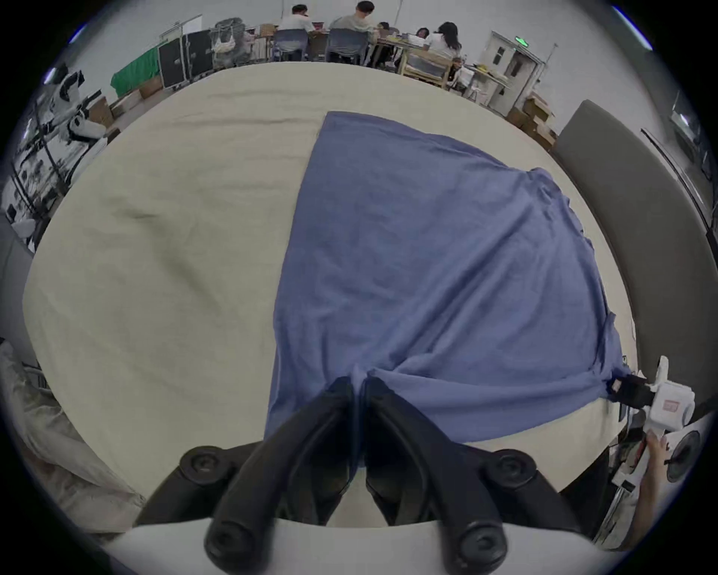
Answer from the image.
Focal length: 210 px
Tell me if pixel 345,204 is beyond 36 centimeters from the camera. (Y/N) N
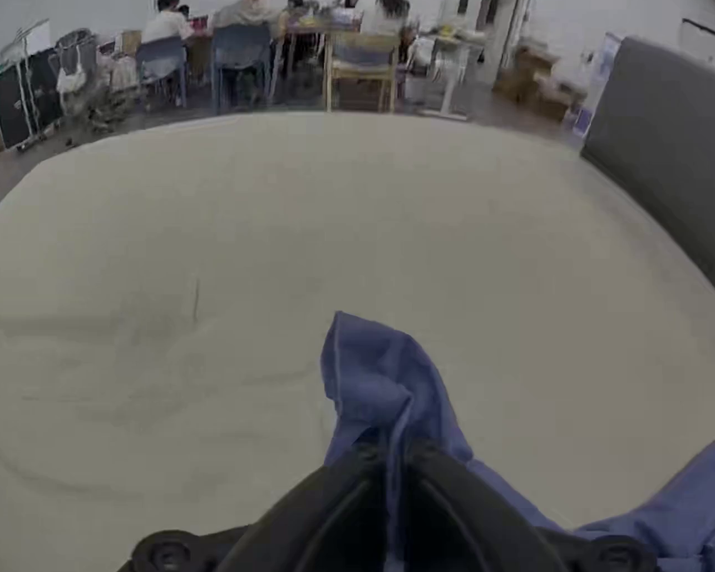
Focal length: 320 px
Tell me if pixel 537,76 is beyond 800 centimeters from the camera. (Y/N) N
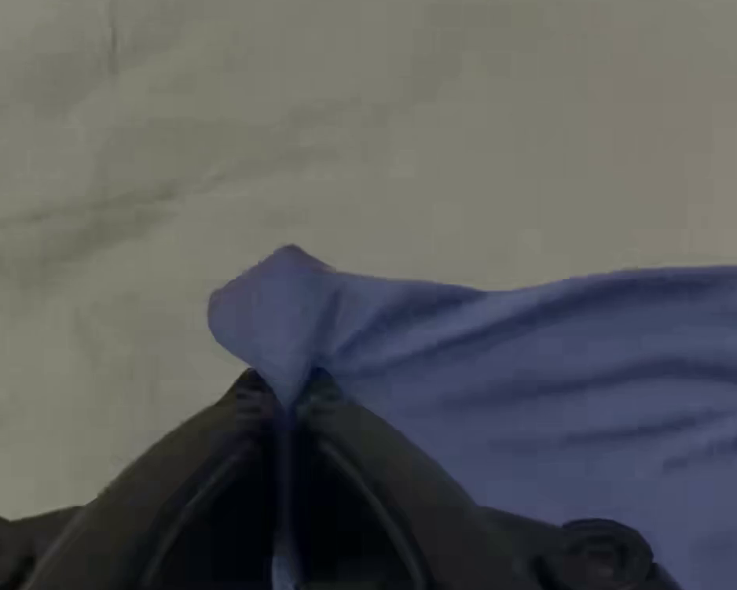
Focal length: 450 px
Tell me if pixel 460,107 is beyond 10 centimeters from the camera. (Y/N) Y
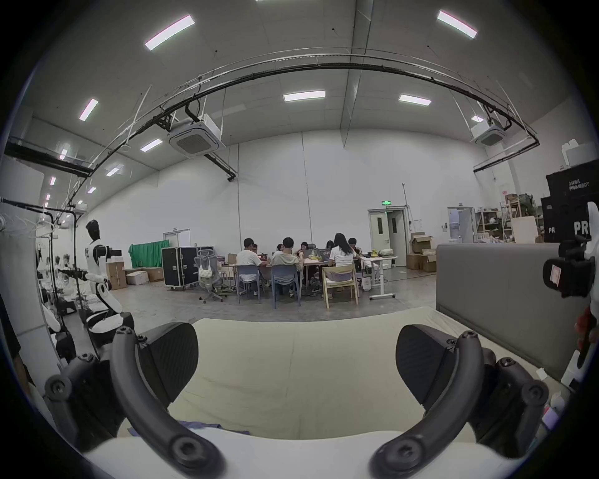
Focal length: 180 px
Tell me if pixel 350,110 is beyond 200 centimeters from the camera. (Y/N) Y
